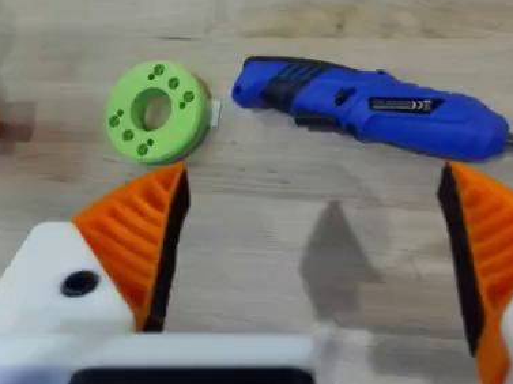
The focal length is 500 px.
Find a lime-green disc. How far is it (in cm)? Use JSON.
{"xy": [154, 113], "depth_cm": 43.1}
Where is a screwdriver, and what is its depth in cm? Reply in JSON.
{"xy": [370, 113], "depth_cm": 33.3}
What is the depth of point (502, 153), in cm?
36.9
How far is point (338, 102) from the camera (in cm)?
34.1
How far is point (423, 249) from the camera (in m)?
0.366
